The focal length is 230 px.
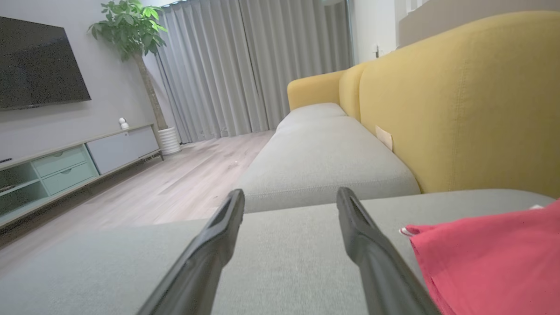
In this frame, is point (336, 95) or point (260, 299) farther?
point (336, 95)

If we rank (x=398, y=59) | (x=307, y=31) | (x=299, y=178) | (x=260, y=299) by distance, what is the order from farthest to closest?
(x=307, y=31)
(x=398, y=59)
(x=299, y=178)
(x=260, y=299)

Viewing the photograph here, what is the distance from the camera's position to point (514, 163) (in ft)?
1.54

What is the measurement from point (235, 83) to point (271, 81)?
58.1cm

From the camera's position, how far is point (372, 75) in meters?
1.17

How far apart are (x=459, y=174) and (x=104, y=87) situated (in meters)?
3.49

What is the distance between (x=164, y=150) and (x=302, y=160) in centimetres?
308.1

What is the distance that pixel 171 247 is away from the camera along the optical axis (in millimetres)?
400

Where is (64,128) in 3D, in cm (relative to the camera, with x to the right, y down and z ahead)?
(-209.0, -28.7, 225.9)

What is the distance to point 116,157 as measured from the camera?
2.39 m

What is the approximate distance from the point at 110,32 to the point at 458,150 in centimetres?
370.0

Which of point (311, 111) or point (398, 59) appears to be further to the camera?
point (311, 111)

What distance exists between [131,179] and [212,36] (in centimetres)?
244.5

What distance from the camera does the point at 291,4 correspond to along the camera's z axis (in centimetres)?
340.1

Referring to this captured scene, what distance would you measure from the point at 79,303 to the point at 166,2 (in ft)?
14.32

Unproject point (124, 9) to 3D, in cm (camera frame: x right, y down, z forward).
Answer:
(-186.6, -177.2, 287.5)

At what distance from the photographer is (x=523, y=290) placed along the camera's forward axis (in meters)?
0.16

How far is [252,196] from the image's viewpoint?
2.201ft

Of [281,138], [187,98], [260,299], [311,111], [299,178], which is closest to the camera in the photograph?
[260,299]

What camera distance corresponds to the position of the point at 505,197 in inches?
14.94

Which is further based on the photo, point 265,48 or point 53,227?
point 265,48

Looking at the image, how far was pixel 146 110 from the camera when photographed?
11.233 ft

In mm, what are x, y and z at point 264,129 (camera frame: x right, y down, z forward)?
(-265, -468, 3957)
